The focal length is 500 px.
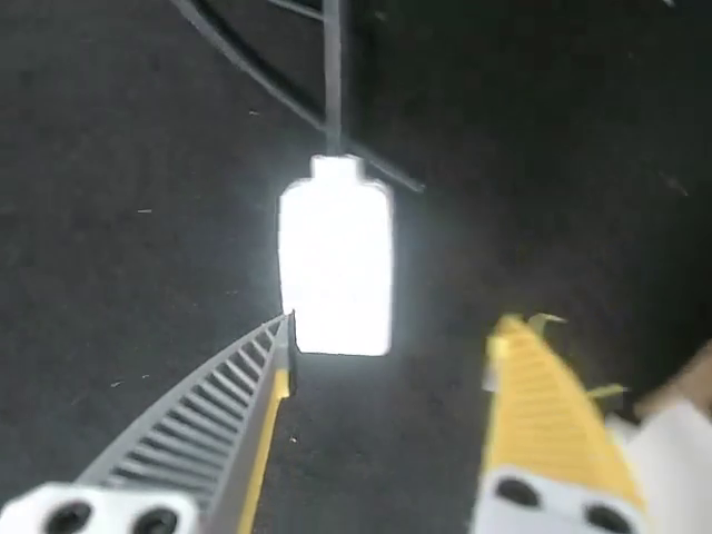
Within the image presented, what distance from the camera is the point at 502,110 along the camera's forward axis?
0.136 m

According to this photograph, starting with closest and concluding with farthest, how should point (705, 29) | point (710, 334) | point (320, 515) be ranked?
point (705, 29) → point (710, 334) → point (320, 515)

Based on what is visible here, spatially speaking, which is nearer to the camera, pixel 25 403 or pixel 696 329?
pixel 696 329

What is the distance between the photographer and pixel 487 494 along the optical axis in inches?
2.95

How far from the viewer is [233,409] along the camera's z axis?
3.82 inches

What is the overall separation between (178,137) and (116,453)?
0.098 metres

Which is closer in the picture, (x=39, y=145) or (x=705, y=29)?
(x=705, y=29)

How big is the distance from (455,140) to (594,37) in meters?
0.041

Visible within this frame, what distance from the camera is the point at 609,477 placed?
0.079m

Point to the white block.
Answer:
[335,268]

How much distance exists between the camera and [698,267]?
14.2 cm

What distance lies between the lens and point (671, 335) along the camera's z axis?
0.492ft

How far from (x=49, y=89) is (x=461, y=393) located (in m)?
0.159

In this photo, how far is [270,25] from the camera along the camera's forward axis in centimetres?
13.7

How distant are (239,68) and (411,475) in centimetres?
14.7

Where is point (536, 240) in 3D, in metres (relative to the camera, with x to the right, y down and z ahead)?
(0.056, -0.006, 0.146)

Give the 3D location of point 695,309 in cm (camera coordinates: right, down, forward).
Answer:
(10.2, 1.4, 14.6)

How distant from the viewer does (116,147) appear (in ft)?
0.509
